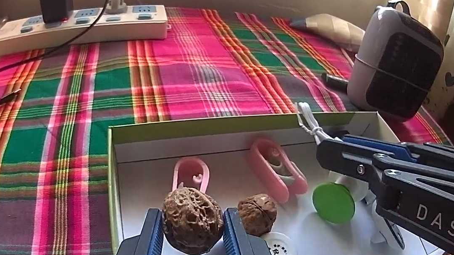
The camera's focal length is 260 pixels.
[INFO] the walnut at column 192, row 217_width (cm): 2.5
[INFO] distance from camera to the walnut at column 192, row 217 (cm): 10.3
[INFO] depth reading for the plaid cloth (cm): 14.3
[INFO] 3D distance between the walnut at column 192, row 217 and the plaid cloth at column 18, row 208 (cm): 12.5
